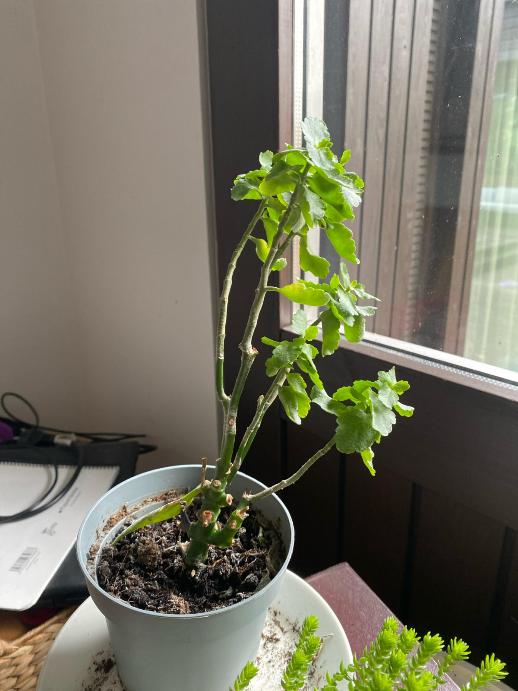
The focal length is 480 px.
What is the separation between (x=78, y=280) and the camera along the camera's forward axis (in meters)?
1.08

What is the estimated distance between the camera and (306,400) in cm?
39

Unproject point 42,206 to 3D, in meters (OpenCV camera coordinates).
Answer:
(-0.45, -0.29, 1.00)

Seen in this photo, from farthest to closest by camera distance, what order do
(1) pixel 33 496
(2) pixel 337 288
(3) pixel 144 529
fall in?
(1) pixel 33 496
(3) pixel 144 529
(2) pixel 337 288

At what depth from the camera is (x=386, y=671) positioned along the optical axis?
0.33 m

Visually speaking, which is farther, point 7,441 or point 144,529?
point 7,441

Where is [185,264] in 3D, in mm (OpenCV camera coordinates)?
(-126, -139, 830)

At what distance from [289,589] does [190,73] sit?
72 cm

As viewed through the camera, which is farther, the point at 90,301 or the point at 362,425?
the point at 90,301

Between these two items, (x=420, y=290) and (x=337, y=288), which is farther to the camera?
(x=420, y=290)

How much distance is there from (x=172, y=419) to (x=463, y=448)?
58 cm

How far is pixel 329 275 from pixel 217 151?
26cm

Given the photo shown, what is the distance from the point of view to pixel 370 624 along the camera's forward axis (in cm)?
56

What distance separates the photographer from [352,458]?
72 centimetres

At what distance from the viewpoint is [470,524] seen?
605 mm

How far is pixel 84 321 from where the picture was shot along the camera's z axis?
1108 millimetres

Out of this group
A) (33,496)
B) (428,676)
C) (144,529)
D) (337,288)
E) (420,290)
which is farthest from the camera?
(33,496)

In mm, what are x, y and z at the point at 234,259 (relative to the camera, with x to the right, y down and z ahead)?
(-21, -73, 408)

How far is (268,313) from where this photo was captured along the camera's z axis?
732 mm

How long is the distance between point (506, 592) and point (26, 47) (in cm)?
119

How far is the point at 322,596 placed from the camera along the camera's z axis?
1.95 ft

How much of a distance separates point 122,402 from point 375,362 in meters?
0.65

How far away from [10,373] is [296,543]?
68cm
